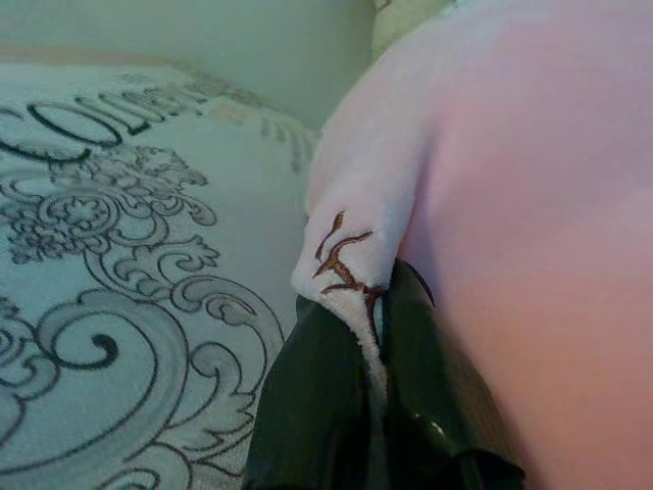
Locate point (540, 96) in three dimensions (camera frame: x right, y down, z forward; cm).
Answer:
(5.9, -4.3, 11.6)

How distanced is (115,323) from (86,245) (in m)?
0.04

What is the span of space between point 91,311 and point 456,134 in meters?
0.11

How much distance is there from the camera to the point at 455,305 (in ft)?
0.30

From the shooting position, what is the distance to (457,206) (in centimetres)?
10.6

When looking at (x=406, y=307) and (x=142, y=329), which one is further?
(x=142, y=329)

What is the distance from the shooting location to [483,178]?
0.11 m

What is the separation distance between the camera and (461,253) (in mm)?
98

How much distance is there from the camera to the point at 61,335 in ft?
0.34

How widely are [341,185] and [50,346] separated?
0.08m

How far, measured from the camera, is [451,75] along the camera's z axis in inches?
5.17

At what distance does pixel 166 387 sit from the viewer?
10.4 cm

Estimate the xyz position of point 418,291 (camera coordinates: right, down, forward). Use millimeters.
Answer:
(17, 8, 79)

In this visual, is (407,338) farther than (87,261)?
No

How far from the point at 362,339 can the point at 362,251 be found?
0.02m

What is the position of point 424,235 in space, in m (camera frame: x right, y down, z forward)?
(0.024, -0.003, 0.104)

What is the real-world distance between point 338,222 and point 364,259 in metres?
0.01

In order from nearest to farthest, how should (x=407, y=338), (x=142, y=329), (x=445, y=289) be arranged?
(x=407, y=338), (x=445, y=289), (x=142, y=329)

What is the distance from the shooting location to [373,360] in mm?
68

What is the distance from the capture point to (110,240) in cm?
14.7

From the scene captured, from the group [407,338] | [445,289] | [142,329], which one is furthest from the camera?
[142,329]

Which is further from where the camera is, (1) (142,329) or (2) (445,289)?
(1) (142,329)

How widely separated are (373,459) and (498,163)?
7.9cm
